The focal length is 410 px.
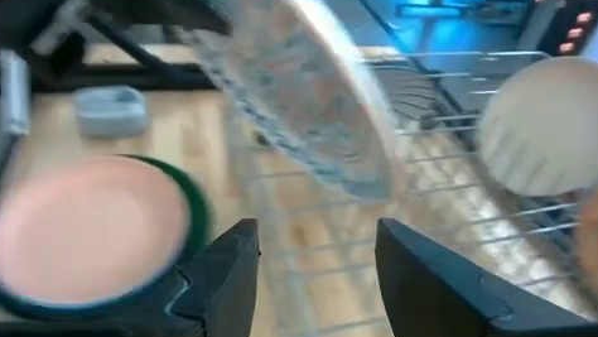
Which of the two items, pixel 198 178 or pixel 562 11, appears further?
pixel 562 11

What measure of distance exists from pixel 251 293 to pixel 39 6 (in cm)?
21.0

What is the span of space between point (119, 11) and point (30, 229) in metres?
0.302

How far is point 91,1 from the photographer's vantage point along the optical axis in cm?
24.0

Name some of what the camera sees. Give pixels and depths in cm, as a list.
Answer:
- pink plate (91, 232): 45.5 cm

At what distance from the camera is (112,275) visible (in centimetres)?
41.9

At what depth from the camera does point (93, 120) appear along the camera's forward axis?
1.993ft

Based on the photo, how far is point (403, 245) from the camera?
0.284 feet

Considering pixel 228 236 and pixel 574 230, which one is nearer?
pixel 228 236

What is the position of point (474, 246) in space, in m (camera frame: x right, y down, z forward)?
(0.239, 0.106, 0.562)

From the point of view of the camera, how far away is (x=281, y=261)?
51.0cm

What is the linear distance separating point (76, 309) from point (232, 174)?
0.961ft

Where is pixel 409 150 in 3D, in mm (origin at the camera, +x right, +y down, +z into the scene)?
(191, -31, 716)

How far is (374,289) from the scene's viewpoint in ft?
1.627

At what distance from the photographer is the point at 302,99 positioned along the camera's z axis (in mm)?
249

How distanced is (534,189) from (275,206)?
347 millimetres

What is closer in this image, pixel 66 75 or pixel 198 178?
pixel 66 75

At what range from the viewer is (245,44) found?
252 mm
